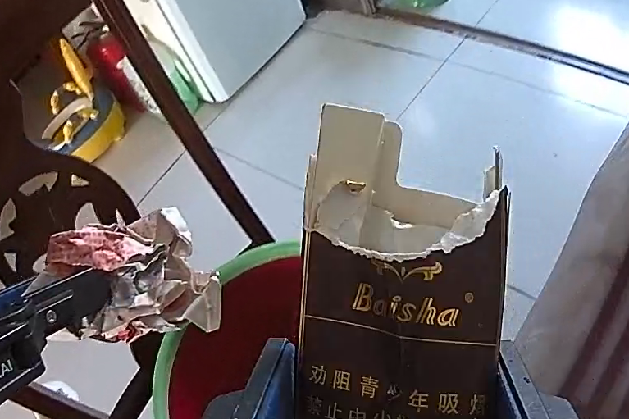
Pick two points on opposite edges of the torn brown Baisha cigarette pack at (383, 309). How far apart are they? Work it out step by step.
Real size ~ 4.3 cm
Endpoints: (302, 305), (501, 316)
Size in pixels = sqrt((501 - 302)**2 + (316 - 305)**2) = 199 px
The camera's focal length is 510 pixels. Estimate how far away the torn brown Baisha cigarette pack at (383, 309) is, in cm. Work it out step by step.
Distance = focal length * real size / size in pixels = 510 * 4.3 / 199 = 11.0 cm
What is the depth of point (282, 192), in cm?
134.6
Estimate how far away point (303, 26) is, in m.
1.767
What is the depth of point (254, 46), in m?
1.600
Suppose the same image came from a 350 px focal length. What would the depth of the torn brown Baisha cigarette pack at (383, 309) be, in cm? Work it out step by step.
Distance = focal length * real size / size in pixels = 350 * 4.3 / 199 = 7.6 cm
